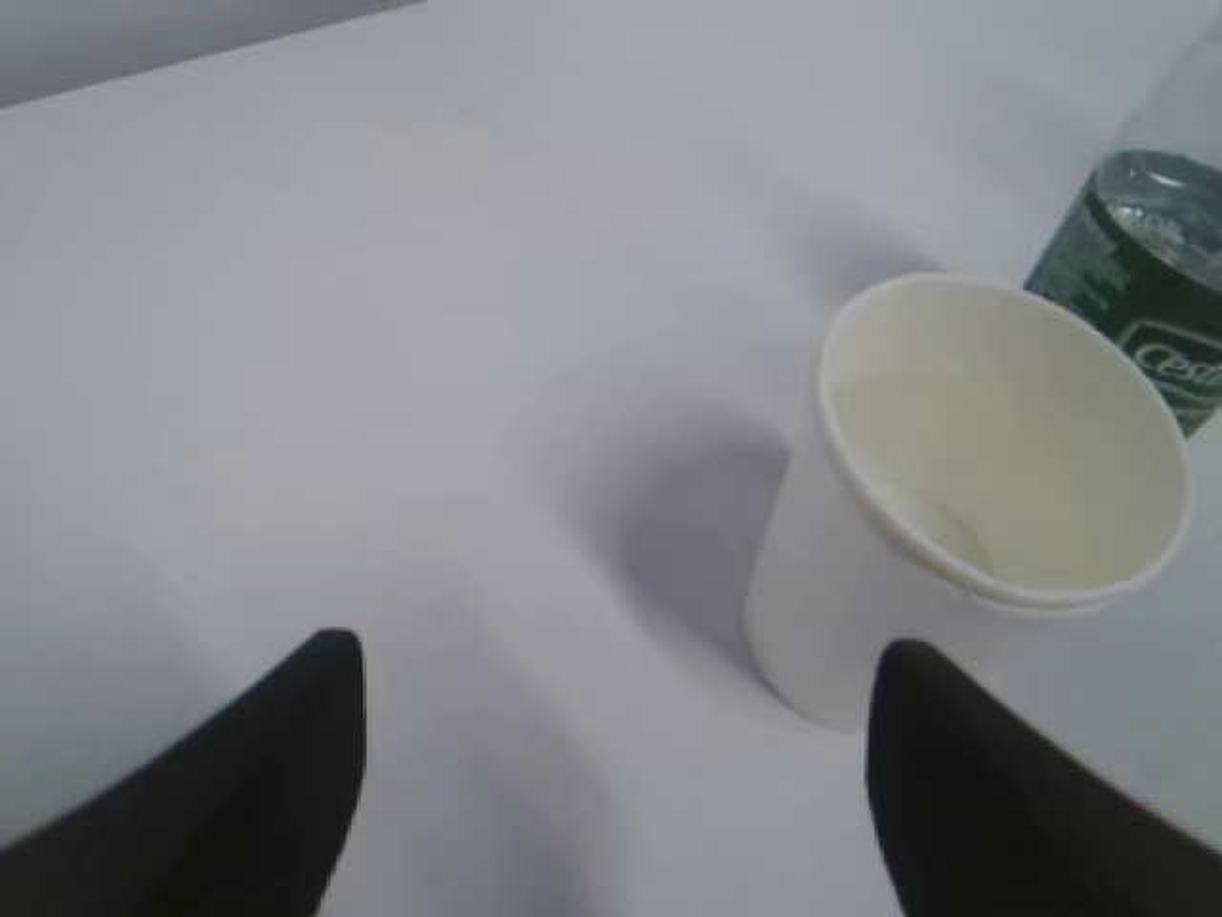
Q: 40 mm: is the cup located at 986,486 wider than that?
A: Yes
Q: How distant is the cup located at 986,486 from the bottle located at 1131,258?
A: Roughly 7 cm
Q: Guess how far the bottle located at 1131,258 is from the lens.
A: Roughly 23 cm
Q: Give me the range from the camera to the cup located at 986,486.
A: Roughly 22 cm
